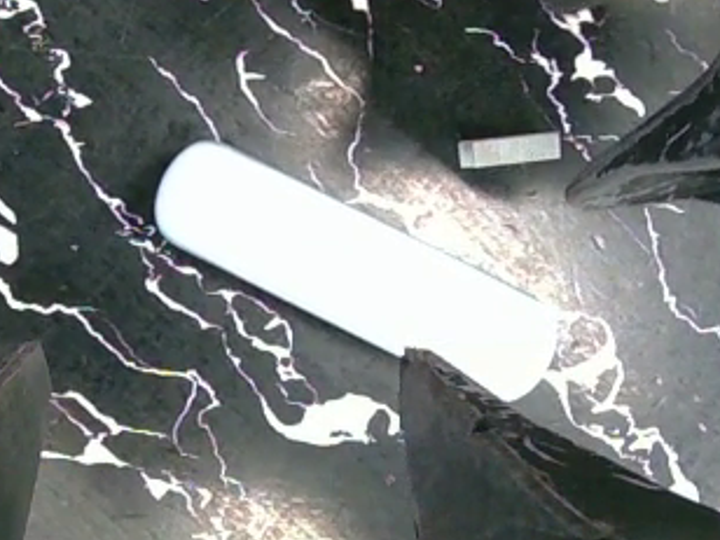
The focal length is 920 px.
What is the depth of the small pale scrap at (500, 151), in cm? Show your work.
Real size ~ 2.8 cm
Endpoints: (458, 156), (560, 145)
Size in the image = sqrt((560 - 458)**2 + (156 - 145)**2) = 103 px
Depth = focal length * real size / size in the image = 920 * 2.8 / 103 = 25.0 cm
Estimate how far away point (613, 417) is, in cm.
27.6
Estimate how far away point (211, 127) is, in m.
0.260
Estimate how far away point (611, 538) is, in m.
0.074
